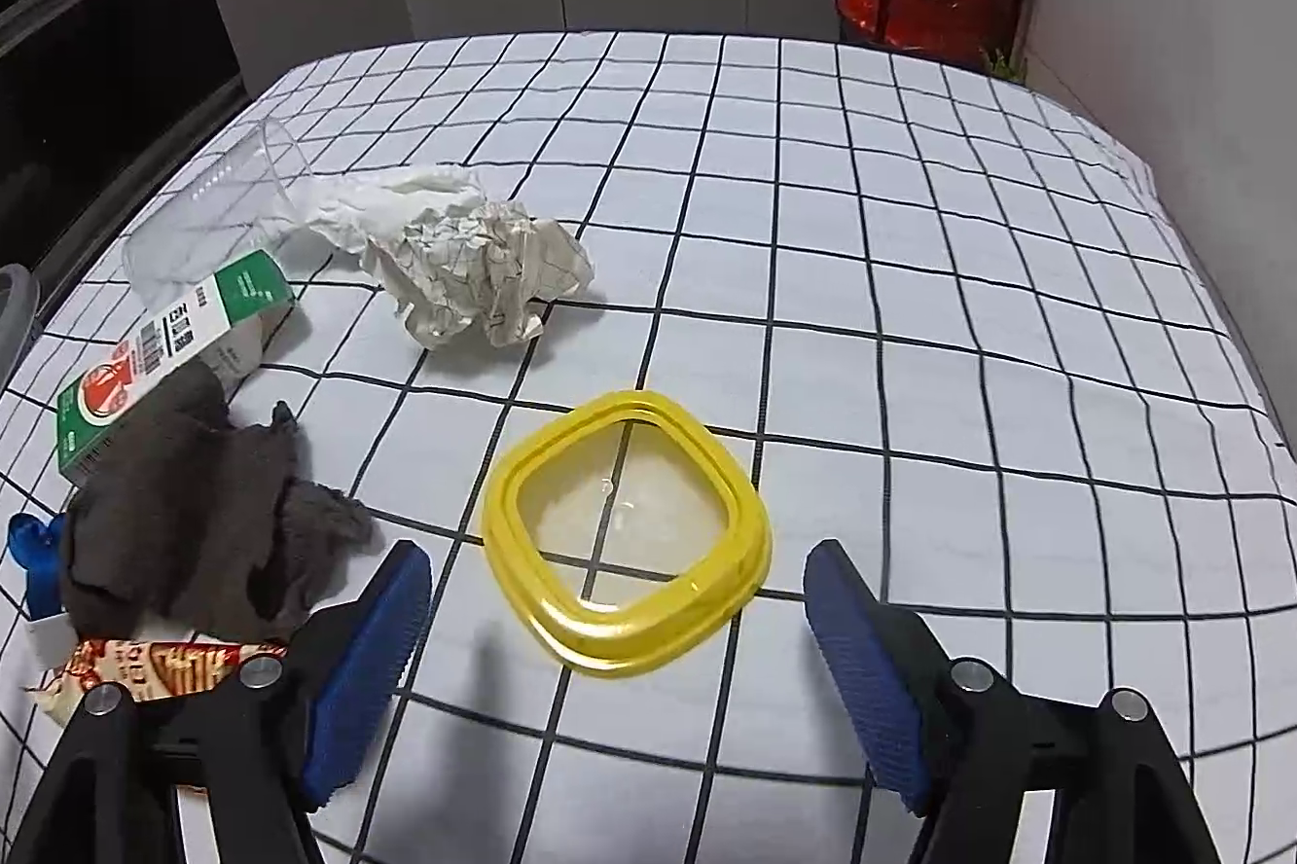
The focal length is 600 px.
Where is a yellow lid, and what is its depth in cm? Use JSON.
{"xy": [600, 639], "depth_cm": 12.9}
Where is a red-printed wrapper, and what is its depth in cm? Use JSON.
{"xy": [157, 670], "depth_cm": 10.6}
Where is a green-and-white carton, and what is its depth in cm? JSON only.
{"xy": [222, 319], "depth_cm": 19.3}
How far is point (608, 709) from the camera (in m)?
0.13
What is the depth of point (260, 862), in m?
0.04
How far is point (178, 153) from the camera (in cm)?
60.2
